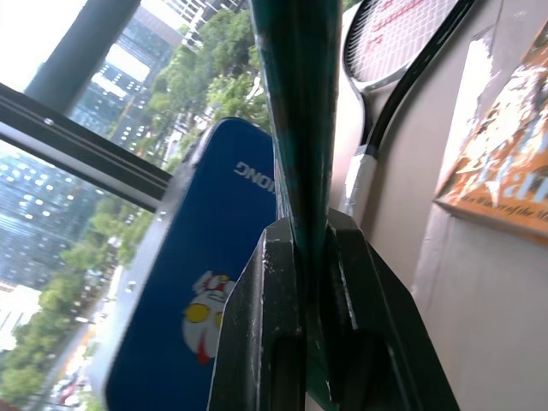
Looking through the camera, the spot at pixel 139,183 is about 94.9 cm away.
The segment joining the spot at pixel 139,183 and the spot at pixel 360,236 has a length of 96.4 cm.
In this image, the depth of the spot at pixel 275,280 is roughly 6.4 cm.
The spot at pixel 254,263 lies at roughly 7.2 cm from the camera.
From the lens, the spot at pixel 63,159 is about 91.2 cm away.
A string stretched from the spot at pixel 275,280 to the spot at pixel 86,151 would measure 100.3 cm.
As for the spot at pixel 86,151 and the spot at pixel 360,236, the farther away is the spot at pixel 86,151.
